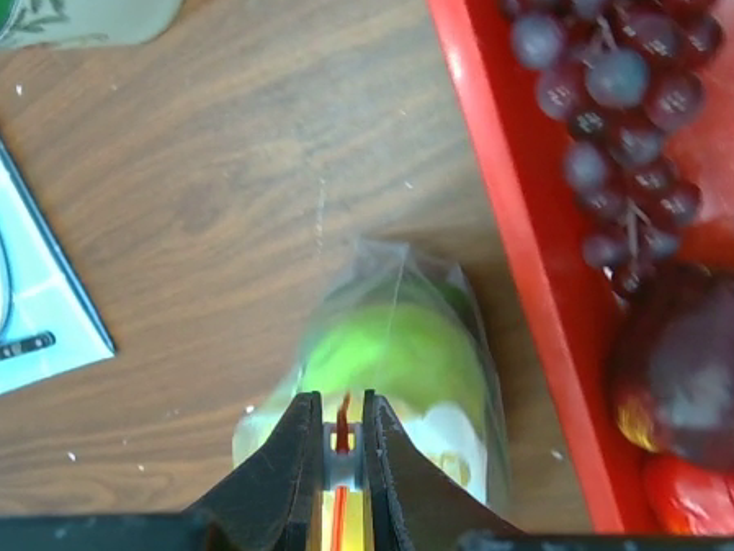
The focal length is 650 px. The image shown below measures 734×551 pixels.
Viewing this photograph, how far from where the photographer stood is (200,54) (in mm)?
377

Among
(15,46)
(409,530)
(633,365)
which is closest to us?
(409,530)

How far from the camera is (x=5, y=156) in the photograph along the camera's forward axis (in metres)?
0.469

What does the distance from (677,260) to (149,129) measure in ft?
1.026

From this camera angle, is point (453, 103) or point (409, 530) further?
point (453, 103)

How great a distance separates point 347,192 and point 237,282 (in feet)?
0.343

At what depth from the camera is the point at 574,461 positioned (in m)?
0.276

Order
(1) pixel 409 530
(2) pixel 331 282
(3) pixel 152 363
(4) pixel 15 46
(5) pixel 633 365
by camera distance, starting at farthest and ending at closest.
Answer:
(3) pixel 152 363 → (2) pixel 331 282 → (4) pixel 15 46 → (5) pixel 633 365 → (1) pixel 409 530

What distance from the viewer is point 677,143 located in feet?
0.941

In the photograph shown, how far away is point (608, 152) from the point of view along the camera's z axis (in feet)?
0.841

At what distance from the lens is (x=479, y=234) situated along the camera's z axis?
34.3 cm

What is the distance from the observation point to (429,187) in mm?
346

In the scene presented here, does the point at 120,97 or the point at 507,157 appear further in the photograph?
the point at 120,97

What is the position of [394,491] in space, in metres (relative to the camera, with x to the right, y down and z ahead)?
(0.004, 0.029, 0.085)

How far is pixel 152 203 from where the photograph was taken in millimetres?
429

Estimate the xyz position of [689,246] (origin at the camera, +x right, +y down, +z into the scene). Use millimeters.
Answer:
(146, -13, 297)

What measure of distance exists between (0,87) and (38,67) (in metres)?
0.044

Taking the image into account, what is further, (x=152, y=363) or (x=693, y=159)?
(x=152, y=363)

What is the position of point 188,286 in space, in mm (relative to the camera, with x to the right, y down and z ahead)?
(-123, 8, 442)

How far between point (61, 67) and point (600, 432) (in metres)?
0.391

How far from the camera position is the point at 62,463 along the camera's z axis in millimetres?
583

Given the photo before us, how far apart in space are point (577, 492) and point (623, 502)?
91 mm

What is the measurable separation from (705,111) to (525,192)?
95 millimetres
